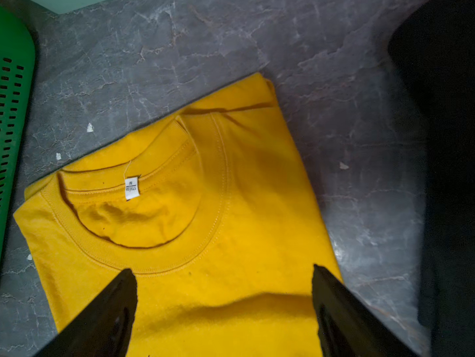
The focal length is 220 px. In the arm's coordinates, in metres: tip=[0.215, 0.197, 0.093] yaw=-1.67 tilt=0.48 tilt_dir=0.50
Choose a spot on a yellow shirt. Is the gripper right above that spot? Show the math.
Yellow shirt: at (220, 239)
Where the gripper would land: (249, 221)
Gap right in the picture ≈ -0.022 m
Gap up in the picture ≈ -0.016 m
Picture right, in the arm's axes = (cos(yaw), sin(yaw)) = (cos(-1.67), sin(-1.67)) = (-0.099, -0.995)
Picture up, in the arm's axes = (-sin(yaw), cos(yaw)) = (0.995, -0.099)
Move = gap right × picture right + gap up × picture up = -0.022 × (-0.099, -0.995) + (-0.016) × (0.995, -0.099) = (-0.014, 0.023) m
Target = tip + move = (0.215, 0.197) + (-0.014, 0.023) = (0.201, 0.220) m
Distance to move = √((-0.014)² + 0.023²) = 0.027 m
Lined up (within 0.02 m)? 0.027 ≥ 0.02, so no
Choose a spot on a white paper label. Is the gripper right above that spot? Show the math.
White paper label: at (132, 192)
Where the gripper would land: (249, 221)
Gap right in the picture ≈ -0.099 m
Gap up in the picture ≈ 0.014 m
Picture right, in the arm's axes = (cos(yaw), sin(yaw)) = (cos(-1.67), sin(-1.67)) = (-0.099, -0.995)
Picture up, in the arm's axes = (-sin(yaw), cos(yaw)) = (0.995, -0.099)
Move = gap right × picture right + gap up × picture up = -0.099 × (-0.099, -0.995) + 0.014 × (0.995, -0.099) = (0.024, 0.097) m
Target = tip + move = (0.215, 0.197) + (0.024, 0.097) = (0.239, 0.294) m
Distance to move = √(0.024² + 0.097²) = 0.100 m
Lined up (within 0.02 m)? 0.100 ≥ 0.02, so no
